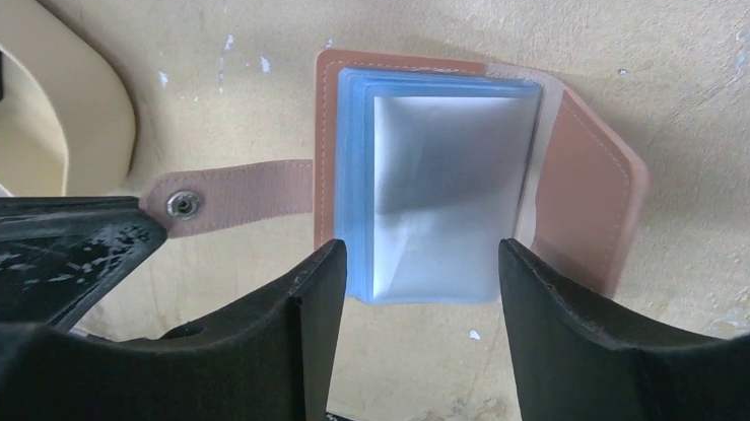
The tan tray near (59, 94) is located 19.6 cm from the end effector's fingertips.
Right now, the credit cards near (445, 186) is 2.6 cm from the gripper tips.
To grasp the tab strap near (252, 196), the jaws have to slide left.
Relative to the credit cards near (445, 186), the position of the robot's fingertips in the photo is lower.
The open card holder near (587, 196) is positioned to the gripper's right.
